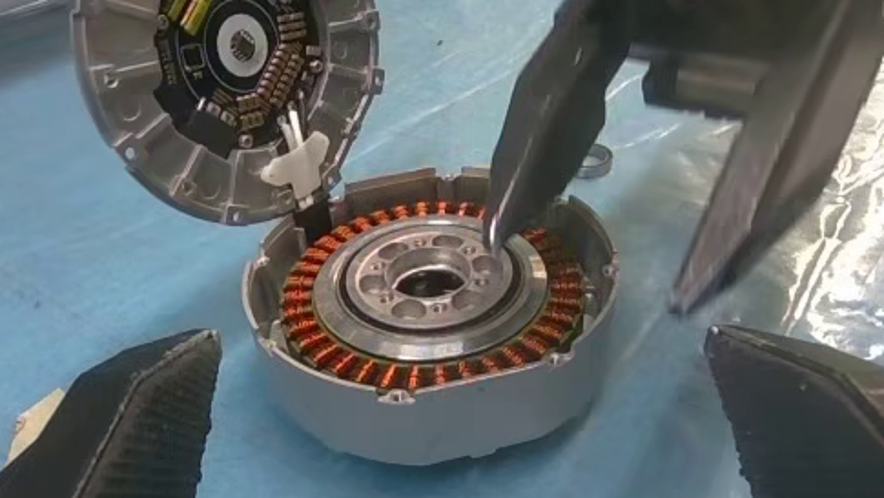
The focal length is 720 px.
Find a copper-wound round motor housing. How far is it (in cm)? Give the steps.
Pixel: (400, 371)
Edge pixels: (257, 341), (614, 290)
Size in pixels = √((614 − 257)² + (341 − 290)²) = 361 px
Actual size ≈ 8.4 cm
Depth = focal length × actual size ÷ size in pixels = 720 × 8.4 ÷ 361 = 16.8 cm
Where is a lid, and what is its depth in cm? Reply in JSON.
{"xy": [226, 19], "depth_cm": 18.1}
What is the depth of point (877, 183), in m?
0.250
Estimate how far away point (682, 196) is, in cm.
25.5
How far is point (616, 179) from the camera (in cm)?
26.8
